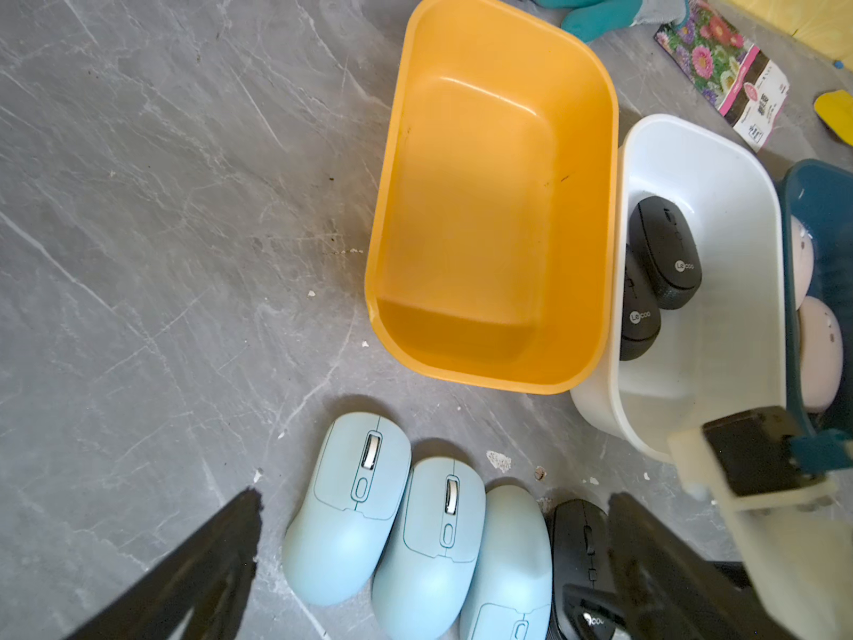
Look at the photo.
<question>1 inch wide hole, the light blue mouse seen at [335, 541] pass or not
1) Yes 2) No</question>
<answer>2</answer>
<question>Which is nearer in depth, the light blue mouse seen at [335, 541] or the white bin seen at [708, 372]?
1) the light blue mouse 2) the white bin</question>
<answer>1</answer>
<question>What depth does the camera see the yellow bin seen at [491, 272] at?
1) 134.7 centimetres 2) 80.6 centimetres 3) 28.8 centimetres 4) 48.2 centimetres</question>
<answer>3</answer>
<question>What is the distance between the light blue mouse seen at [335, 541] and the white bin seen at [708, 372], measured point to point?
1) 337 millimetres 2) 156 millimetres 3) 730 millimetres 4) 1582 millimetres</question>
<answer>1</answer>
